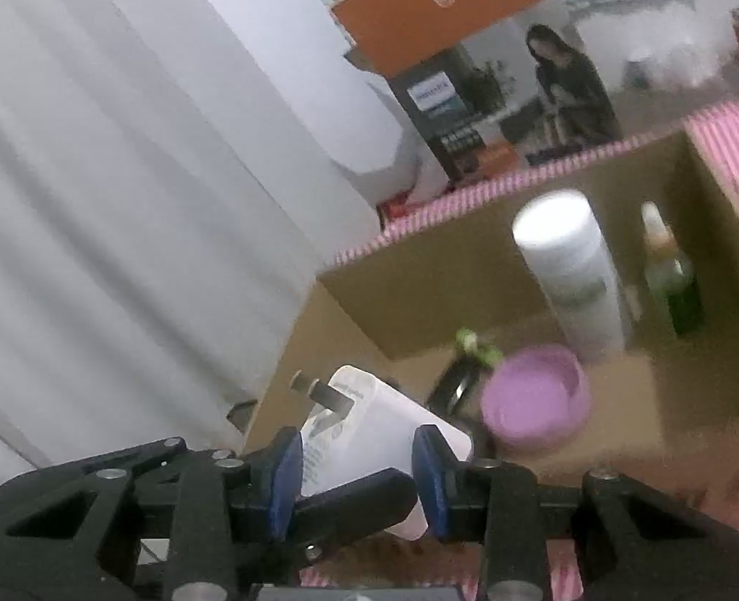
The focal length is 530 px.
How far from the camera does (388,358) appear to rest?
0.473 meters

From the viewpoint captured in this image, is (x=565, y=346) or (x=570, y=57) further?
(x=570, y=57)

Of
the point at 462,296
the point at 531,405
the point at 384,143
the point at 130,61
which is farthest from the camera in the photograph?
the point at 384,143

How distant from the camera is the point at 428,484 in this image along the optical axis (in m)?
0.107

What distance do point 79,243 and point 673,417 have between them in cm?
119.7

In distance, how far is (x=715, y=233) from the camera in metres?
0.307

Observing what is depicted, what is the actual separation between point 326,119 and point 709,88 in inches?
44.61

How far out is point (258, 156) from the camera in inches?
59.48

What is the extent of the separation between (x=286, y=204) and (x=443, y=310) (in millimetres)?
1256

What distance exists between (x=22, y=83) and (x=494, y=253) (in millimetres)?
1194

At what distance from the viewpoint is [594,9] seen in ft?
4.581

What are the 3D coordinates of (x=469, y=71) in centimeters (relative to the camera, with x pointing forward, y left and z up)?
(106.6, -21.3, 48.4)

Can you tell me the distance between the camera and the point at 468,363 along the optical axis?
404 millimetres

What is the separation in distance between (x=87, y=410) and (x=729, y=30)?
205.1 centimetres

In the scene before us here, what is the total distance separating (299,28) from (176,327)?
95.5 cm

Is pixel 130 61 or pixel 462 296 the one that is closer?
pixel 462 296

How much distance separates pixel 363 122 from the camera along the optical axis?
1643 mm

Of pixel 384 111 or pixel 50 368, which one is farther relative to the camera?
pixel 384 111

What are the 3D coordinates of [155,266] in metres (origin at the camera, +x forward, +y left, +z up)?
(1.248, 0.520, 0.085)

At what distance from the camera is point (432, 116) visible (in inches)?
45.40

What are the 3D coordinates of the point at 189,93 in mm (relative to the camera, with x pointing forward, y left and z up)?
(1404, 508, 590)

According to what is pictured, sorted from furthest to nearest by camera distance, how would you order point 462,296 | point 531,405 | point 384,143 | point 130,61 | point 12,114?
point 384,143, point 130,61, point 12,114, point 462,296, point 531,405

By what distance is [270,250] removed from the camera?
1.508m
